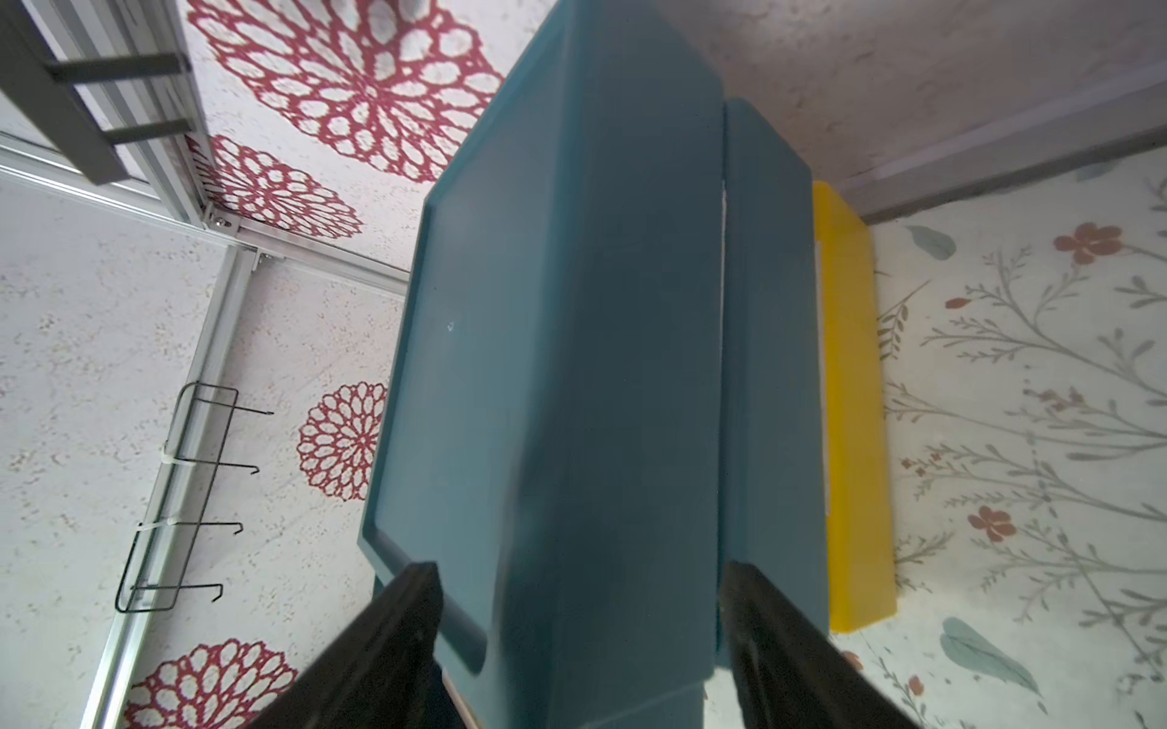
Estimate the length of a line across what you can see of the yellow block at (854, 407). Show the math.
Physical size ~ 19.7 cm
Opposite edges: (847, 205), (863, 626)
Size in the image = sqrt((863 - 847)**2 + (626 - 205)**2) = 421 px
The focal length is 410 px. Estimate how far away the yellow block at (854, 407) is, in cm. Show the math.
Distance from the camera = focal length * physical size / size in the image = 410 * 19.7 / 421 = 19.2 cm
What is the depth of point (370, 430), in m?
0.648
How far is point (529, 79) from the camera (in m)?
0.156
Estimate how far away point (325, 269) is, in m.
0.601
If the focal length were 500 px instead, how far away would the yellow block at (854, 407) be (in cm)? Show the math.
Distance from the camera = focal length * physical size / size in the image = 500 * 19.7 / 421 = 23.4 cm
